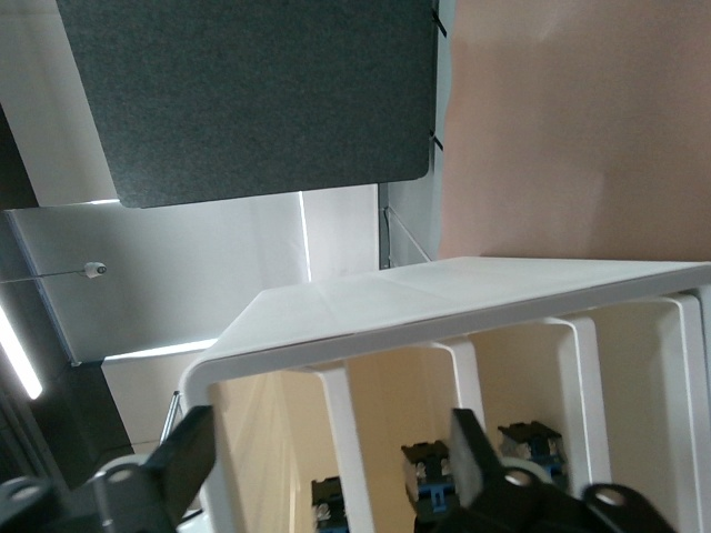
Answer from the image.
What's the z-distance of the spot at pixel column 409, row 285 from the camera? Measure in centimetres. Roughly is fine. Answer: Its depth is about 34 centimeters.
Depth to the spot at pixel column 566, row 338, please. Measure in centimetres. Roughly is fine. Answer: Its depth is about 24 centimeters.
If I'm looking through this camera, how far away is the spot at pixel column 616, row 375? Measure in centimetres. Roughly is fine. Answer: 30 centimeters, roughly.
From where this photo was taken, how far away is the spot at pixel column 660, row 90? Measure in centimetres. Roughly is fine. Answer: I'd estimate 27 centimeters.
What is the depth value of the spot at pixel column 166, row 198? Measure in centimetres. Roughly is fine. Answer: Looks like 270 centimeters.
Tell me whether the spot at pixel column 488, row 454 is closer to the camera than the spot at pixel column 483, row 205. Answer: Yep.
